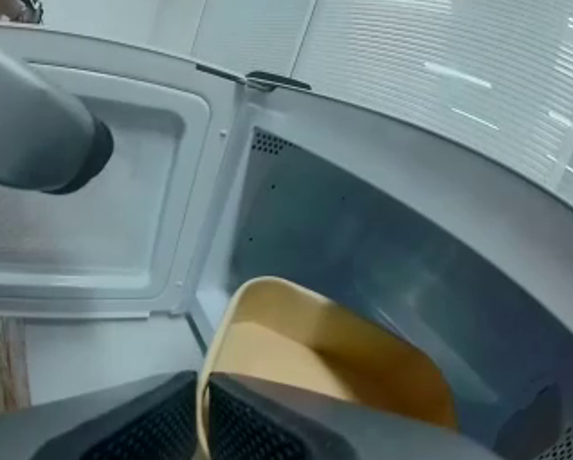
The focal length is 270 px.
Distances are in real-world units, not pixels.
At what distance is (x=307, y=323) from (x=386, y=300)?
262mm

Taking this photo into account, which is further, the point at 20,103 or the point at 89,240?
the point at 89,240

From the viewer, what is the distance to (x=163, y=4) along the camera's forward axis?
205.7 cm

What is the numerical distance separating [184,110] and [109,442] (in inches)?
7.29

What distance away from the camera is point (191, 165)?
0.634ft

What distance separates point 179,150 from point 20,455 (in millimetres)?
189

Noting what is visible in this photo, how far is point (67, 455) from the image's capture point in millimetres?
38

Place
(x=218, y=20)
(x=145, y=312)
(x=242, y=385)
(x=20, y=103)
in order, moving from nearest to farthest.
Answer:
(x=20, y=103), (x=242, y=385), (x=145, y=312), (x=218, y=20)

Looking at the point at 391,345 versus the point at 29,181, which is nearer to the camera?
the point at 29,181

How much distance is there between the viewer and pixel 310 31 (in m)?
1.089

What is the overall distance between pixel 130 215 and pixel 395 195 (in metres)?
0.190

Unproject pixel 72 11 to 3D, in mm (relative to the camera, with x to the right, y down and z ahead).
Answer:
(-1858, -2154, 1643)

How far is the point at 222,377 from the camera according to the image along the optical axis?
9.6 centimetres

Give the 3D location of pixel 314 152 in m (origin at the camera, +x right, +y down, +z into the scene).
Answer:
(0.017, -0.045, 0.161)

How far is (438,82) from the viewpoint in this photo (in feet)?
2.648

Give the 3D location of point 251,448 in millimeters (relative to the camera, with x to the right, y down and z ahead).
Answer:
(-7, 70, 74)

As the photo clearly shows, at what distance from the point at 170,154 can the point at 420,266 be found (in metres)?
0.339

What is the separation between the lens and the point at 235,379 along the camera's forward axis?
96 millimetres

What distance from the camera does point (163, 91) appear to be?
0.154 metres

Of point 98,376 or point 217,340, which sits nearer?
point 217,340

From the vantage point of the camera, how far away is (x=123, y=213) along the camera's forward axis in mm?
193

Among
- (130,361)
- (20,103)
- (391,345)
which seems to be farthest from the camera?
(130,361)

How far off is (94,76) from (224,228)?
0.520 ft
